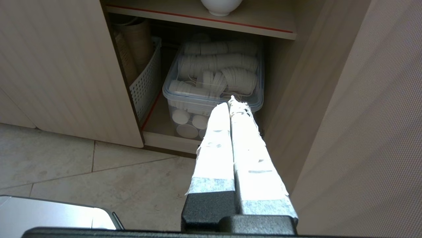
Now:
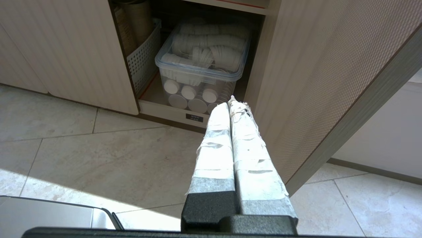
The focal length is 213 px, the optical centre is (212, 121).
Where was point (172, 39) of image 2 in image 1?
[178, 62]
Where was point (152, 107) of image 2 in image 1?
[158, 139]
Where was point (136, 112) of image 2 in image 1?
[141, 145]
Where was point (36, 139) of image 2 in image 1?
[25, 185]
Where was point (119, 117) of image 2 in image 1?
[121, 150]
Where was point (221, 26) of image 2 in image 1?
[229, 43]
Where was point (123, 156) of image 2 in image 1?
[130, 198]
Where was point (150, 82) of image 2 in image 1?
[152, 107]
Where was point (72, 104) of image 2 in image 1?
[65, 137]
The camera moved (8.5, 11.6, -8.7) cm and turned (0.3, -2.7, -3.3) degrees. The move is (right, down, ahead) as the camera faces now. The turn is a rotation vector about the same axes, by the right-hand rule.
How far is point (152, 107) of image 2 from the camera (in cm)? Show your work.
Match in image 1: (158, 139)
Lens distortion: small
Corrected for the turn = (158, 139) rotated by (-0.3, 2.7, 3.3) degrees = (168, 137)
Shift in y = 137 − 107 = 30 px
Pixels from centre = 137 − 121 = 16 px
Depth = (focal length × move down − pixels from centre × move ahead) / shift = (213 × 11.6 − 16 × (-8.7)) / 30 = (2470.8 − (-139.2)) / 30 = 2610 / 30 = 87.0 cm
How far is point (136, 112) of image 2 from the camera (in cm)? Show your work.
Match in image 1: (141, 145)
Lens distortion: small
Corrected for the turn = (141, 145) rotated by (-0.3, 2.7, 3.3) degrees = (151, 142)
Shift in y = 142 − 112 = 30 px
Pixels from centre = 142 − 121 = 21 px
Depth = (focal length × move down − pixels from centre × move ahead) / shift = (213 × 11.6 − 21 × (-8.7)) / 30 = (2470.8 − (-182.7)) / 30 = 2653.5 / 30 = 88.5 cm
